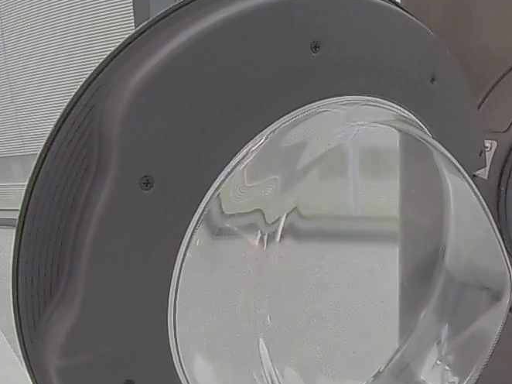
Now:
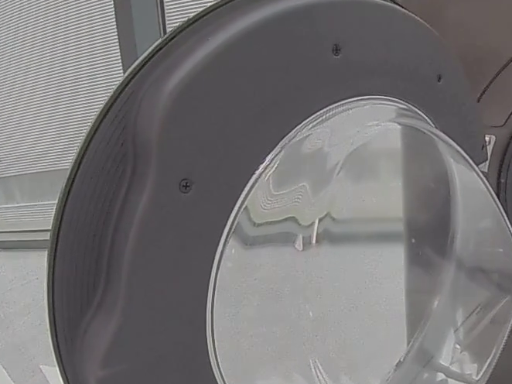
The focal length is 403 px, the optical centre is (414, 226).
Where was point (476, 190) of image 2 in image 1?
[466, 198]
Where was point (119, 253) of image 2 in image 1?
[79, 247]
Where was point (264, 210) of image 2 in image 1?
[235, 201]
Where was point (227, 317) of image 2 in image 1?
[190, 315]
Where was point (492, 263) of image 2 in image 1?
[480, 276]
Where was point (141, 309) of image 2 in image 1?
[100, 303]
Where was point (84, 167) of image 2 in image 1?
[50, 160]
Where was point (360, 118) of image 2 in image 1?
[341, 119]
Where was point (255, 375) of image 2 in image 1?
[217, 375]
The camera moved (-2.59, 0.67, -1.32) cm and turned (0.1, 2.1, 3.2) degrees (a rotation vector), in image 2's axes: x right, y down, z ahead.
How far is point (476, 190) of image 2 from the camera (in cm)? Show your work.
Match in image 1: (466, 198)
Lens distortion: small
Without the rotation = (466, 198) rotated by (-0.1, -2.1, -3.2) degrees = (449, 196)
Parallax in x = 449 - 476 = -27 px
Pixels from centre = 449 - 414 = 35 px
Depth = (focal length · move right - pixels from centre · move ahead) / parallax = (403 · (-2.59) - 35 · (-1.32)) / (-27) = (-1043.77 - (-46.2)) / (-27) = -997.57 / (-27) = 36.9 cm
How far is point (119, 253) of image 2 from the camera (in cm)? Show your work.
Match in image 1: (79, 247)
Lens distortion: too large to triangulate
Estimated depth ≈ 17.1 cm
